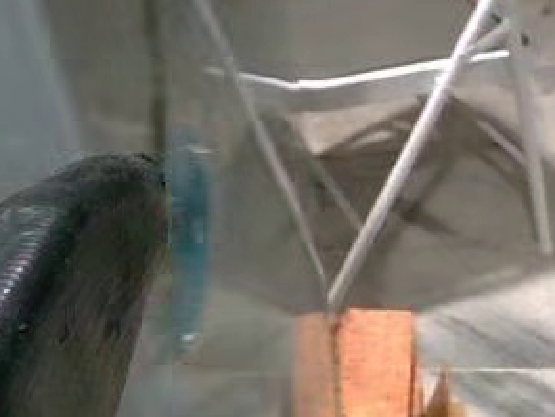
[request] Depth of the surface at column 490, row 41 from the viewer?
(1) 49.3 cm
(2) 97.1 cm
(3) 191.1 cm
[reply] 2
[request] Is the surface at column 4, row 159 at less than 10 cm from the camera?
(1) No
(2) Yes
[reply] 1
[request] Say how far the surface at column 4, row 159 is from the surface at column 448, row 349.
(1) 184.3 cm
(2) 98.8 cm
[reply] 2
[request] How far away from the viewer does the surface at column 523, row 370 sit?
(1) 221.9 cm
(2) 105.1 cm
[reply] 2
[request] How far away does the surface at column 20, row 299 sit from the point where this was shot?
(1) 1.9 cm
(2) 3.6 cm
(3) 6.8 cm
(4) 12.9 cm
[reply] 3
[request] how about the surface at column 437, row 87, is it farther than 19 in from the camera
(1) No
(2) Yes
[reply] 2
